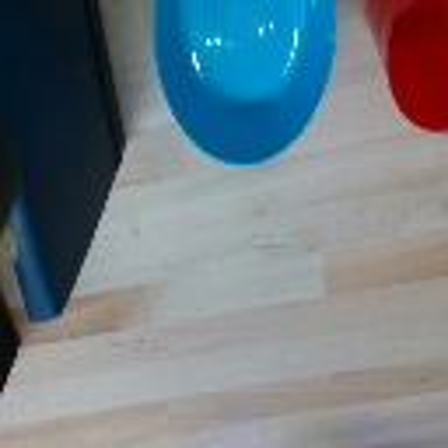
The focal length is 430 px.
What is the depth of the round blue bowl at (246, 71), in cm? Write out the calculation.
Real size: about 11.2 cm
Edge pixels: (162, 82), (327, 82)
Apparent size = 327 - 162 = 165 px
Distance = focal length * real size / apparent size = 430 * 11.2 / 165 = 29.2 cm
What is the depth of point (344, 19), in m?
0.308
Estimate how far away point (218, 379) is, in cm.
43.1
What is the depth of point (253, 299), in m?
0.395
